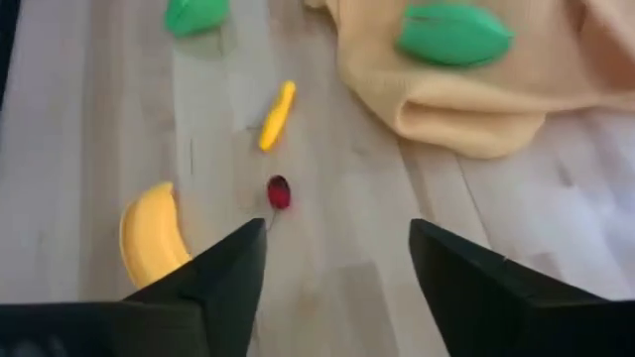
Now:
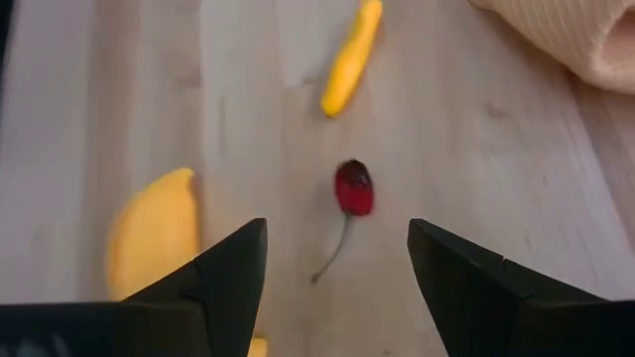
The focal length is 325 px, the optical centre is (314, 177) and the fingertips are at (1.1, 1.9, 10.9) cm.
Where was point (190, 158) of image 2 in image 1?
[168, 175]
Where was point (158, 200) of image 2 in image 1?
[154, 203]
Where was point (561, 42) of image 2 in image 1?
[385, 114]
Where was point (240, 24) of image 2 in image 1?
[202, 88]
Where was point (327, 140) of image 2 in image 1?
[263, 165]
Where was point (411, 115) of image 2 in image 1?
[312, 151]
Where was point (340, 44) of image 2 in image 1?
[269, 107]
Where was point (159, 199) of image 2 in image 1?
[155, 202]
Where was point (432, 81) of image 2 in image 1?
[324, 132]
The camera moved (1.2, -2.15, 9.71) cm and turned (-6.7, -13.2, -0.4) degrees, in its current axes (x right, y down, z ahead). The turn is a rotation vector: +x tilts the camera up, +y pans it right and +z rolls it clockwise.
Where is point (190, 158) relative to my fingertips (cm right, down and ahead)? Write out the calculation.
Same point in image 1: (168, 175)
Lens distortion: small
With the camera's turn undone = (168, 175) rotated by (6.7, 13.2, 0.4) degrees = (250, 137)
Shift in x = 250 − 190 = 60 px
Pixels from centre = 250 − 314 = -64 px
Depth = (focal length × move right − pixels from centre × move ahead) ÷ shift = (325 × 1.2 − (-64) × 9.71) ÷ 60 = (390 − (-621.44)) ÷ 60 = 1011.44 ÷ 60 = 16.9 cm
Right of the camera = (x − centre x) × depth ÷ focal length = (190 − 314) × 16.9 ÷ 325 = -6.4 cm
Down from the camera = (y − centre y) × depth ÷ focal length = (158 − 177) × 16.9 ÷ 325 = -1.0 cm
Offset = (right, down, depth) − fingertips = (-6.4, -1.0, 16.9) − (1.1, 1.9, 10.9) = (-7.5, -2.9, 6.0) cm
Between the fingers? no
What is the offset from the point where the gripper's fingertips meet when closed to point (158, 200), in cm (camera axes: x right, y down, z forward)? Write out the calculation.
Same point in image 1: (154, 203)
Lens distortion: small
With the camera's turn undone = (154, 203) rotated by (6.7, 13.2, 0.4) degrees = (239, 163)
Shift in x = 239 − 158 = 81 px
Pixels from centre = 239 − 314 = -75 px
Depth = (focal length × move right − pixels from centre × move ahead) ÷ shift = (325 × 1.2 − (-75) × 9.71) ÷ 81 = (390 − (-728.25)) ÷ 81 = 1118.25 ÷ 81 = 13.8 cm
Right of the camera = (x − centre x) × depth ÷ focal length = (158 − 314) × 13.8 ÷ 325 = -6.6 cm
Down from the camera = (y − centre y) × depth ÷ focal length = (200 − 177) × 13.8 ÷ 325 = 1.0 cm
Offset = (right, down, depth) − fingertips = (-6.6, 1.0, 13.8) − (1.1, 1.9, 10.9) = (-7.7, -0.9, 2.9) cm
Between the fingers? no
